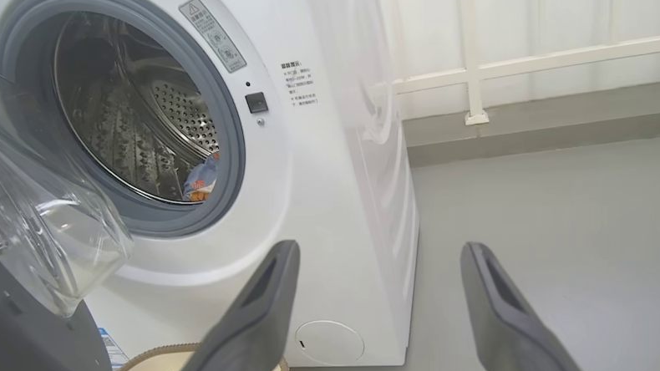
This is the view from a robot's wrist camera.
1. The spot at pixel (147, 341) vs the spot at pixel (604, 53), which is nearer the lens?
the spot at pixel (147, 341)
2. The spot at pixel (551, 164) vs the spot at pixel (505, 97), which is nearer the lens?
the spot at pixel (551, 164)
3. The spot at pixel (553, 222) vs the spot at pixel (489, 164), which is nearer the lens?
the spot at pixel (553, 222)
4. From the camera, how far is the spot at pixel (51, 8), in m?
0.50m
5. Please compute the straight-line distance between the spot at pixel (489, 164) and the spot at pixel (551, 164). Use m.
0.18m
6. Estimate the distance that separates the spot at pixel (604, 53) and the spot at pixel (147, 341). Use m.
1.40m
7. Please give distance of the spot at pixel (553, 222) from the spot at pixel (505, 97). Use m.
0.65m
